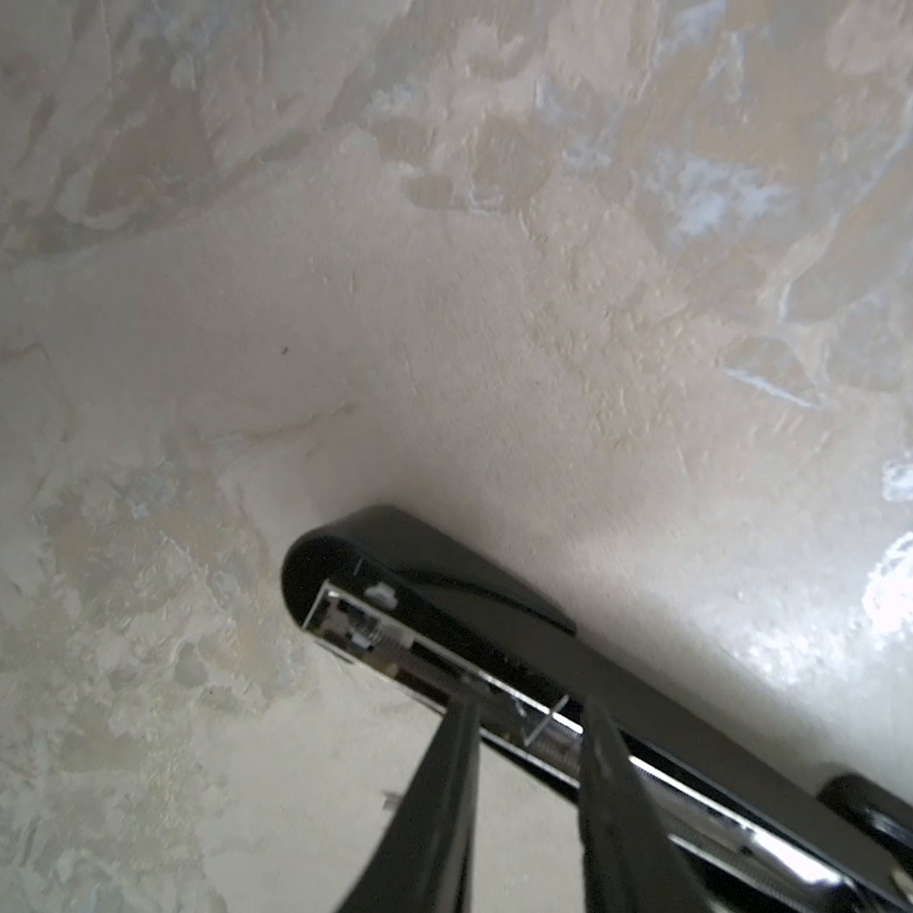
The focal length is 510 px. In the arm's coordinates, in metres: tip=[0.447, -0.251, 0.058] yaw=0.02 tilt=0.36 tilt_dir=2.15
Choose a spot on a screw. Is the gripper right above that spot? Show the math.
Screw: at (905, 882)
Spot straight below the gripper: (531, 692)
Error right in the picture ~ 0.077 m
Error up in the picture ~ -0.036 m
Picture right, in the arm's axes = (cos(yaw), sin(yaw)) = (cos(0.02), sin(0.02)) = (1.000, 0.020)
Picture up, in the arm's axes = (-sin(yaw), cos(yaw)) = (-0.020, 1.000)
Move = error right * picture right + error up * picture up = 0.077 * (1.000, 0.020) + (-0.036) * (-0.020, 1.000) = (0.078, -0.034) m
Goal = tip + move = (0.447, -0.251) + (0.078, -0.034) = (0.525, -0.285) m
Length of the move = sqrt(0.078**2 + (-0.034)**2) = 0.085 m
Lined up (within 0.02 m)? 0.085 >= 0.02, so no
